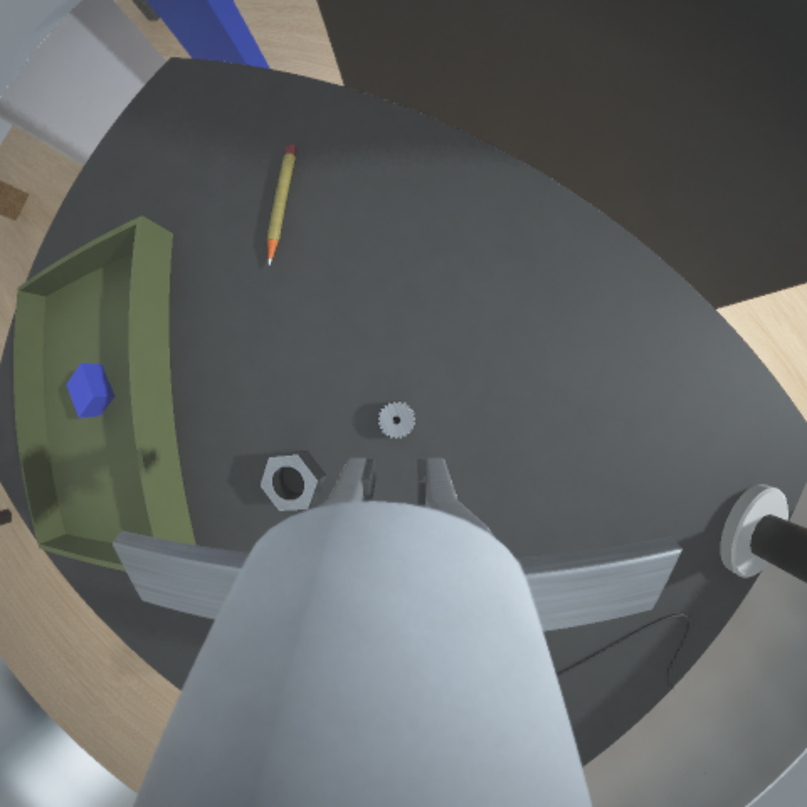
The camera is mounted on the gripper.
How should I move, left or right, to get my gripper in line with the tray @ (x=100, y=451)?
left
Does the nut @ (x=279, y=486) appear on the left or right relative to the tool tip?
Left.
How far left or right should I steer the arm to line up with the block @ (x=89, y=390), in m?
That's 0.277 m to the left.
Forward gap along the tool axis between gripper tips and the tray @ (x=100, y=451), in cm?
12.8 cm ahead.
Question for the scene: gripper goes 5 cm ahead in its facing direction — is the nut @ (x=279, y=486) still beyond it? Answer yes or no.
Yes
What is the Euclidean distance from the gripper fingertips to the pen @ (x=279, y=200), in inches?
Estimated at 9.4 in.
